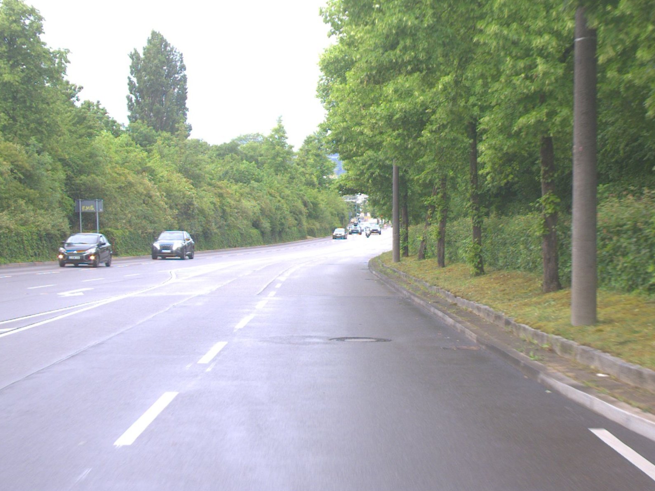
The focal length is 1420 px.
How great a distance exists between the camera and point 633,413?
1066 centimetres

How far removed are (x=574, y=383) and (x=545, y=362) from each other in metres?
1.82

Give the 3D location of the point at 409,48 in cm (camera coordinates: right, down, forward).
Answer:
(131, -315, 2275)

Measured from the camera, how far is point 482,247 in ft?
125

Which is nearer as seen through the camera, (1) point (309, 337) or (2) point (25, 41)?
(1) point (309, 337)

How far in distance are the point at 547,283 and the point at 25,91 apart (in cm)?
5110

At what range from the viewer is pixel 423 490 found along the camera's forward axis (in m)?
8.12

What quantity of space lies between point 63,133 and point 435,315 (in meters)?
51.0

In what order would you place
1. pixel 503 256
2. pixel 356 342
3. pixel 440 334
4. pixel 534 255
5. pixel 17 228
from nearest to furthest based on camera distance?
pixel 356 342 < pixel 440 334 < pixel 534 255 < pixel 503 256 < pixel 17 228

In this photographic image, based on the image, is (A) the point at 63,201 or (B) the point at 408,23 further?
(A) the point at 63,201

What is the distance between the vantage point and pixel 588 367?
1391 cm

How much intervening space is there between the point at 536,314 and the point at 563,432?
8940mm

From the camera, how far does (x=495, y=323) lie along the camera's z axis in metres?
20.8

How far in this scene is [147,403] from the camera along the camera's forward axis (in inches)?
479

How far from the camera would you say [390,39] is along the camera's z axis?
22.7 m

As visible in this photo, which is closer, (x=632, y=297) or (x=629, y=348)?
(x=629, y=348)

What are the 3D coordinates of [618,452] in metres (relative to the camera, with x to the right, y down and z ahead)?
(1.97, 1.39, 9.59)

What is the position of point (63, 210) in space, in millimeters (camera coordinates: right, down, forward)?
(-12465, -1653, 67112)

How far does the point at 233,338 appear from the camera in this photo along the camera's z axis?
1951 centimetres

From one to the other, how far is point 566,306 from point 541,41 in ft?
13.6

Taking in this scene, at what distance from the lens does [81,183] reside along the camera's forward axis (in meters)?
78.4

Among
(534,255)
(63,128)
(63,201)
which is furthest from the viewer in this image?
(63,128)

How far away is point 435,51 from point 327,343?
5.68 meters
